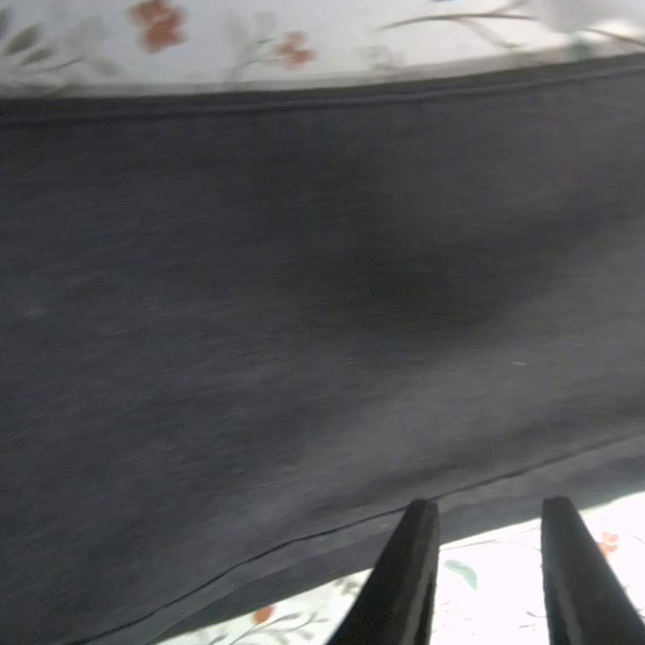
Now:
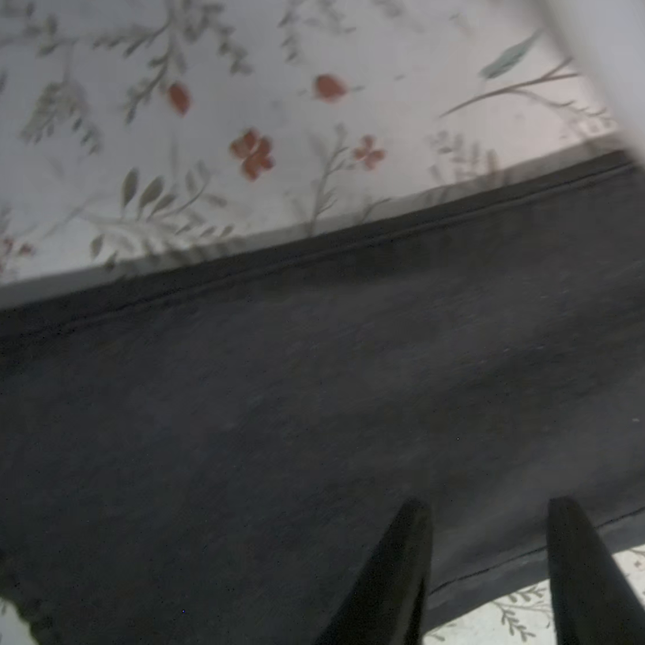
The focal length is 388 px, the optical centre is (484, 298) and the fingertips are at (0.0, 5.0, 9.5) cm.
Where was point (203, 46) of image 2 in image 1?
out of view
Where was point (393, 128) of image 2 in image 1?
[325, 30]
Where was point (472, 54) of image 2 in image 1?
out of view
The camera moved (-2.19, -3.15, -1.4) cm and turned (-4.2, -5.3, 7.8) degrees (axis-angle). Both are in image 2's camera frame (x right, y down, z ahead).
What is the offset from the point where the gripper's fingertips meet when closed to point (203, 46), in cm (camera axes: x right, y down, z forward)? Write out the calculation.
Match in image 1: out of view, so can't triangulate
Depth ≈ 14.5 cm
Right of the camera ≈ -10.5 cm
Down from the camera ≈ -8.9 cm
Offset = (right, down, depth) - fingertips = (-10.5, -8.9, 14.5) - (0.0, 5.0, 9.5) = (-10.5, -13.9, 5.0) cm
Between the fingers? no
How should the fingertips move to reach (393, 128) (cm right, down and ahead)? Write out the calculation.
Match in image 1: (325, 30)
Lens distortion: small
Corrected for the turn = (325, 30) rotated by (4.2, 5.3, -7.8) degrees = (322, 20)
Shift in y = 20 - 128 = -108 px
Pixels from centre = 20 - 298 = -278 px
Depth = (focal length × move down - pixels from centre × move ahead) / shift = (388 × (-3.15) - (-278) × (-1.4)) / (-108) = (-1222.2 - 389.2) / (-108) = -1611.4 / (-108) = 14.9 cm
Right of the camera ≈ -3.5 cm
Down from the camera ≈ -6.1 cm
Offset = (right, down, depth) - fingertips = (-3.5, -6.1, 14.9) - (0.0, 5.0, 9.5) = (-3.5, -11.1, 5.4) cm
Between the fingers? no
